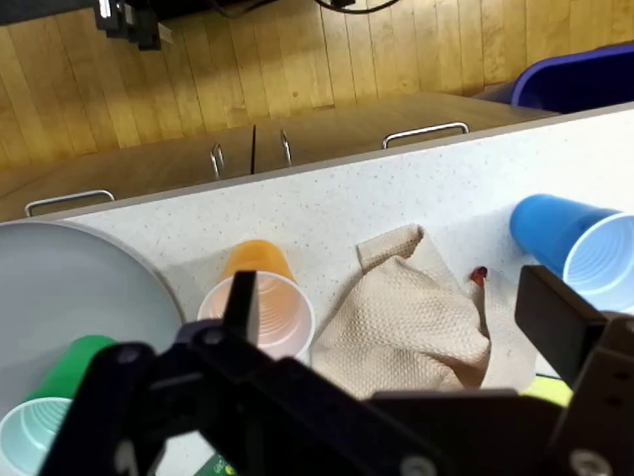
closer to viewer the orange cup at [279, 298] vs pixel [74, 132] = orange cup at [279, 298]
camera range to pixel [7, 317] (centimeters) = 46.1
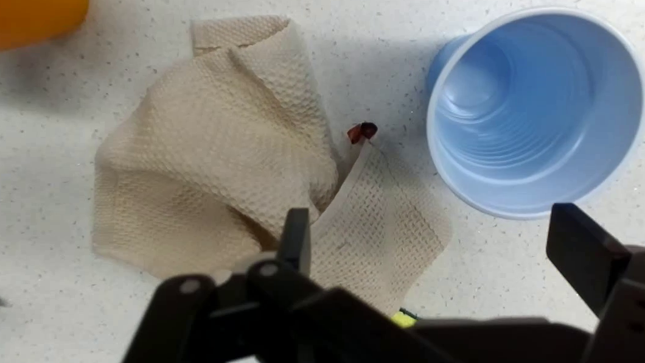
closer to viewer pixel [82, 237] vs the crumpled beige cloth at [214, 136] = crumpled beige cloth at [214, 136]
camera range to pixel [286, 189] (centimeters) = 26.0
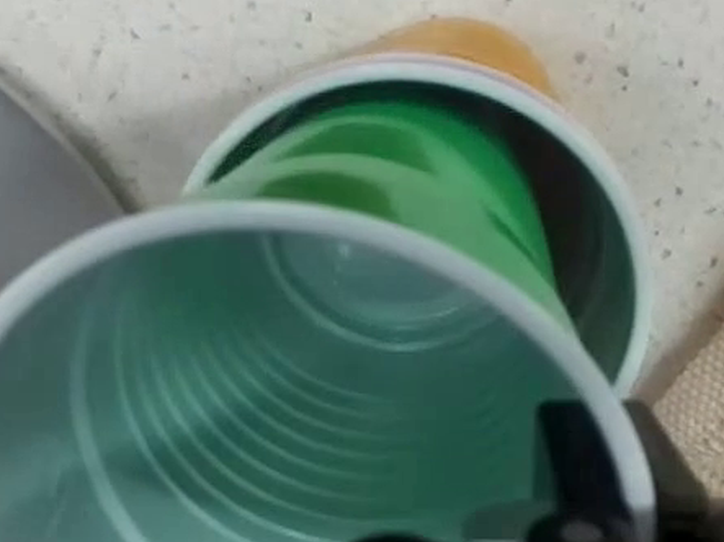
closer to viewer pixel [589, 281] vs pixel [308, 23] = pixel [589, 281]
camera range to the green cup at [208, 467] (centimeters) = 19.7
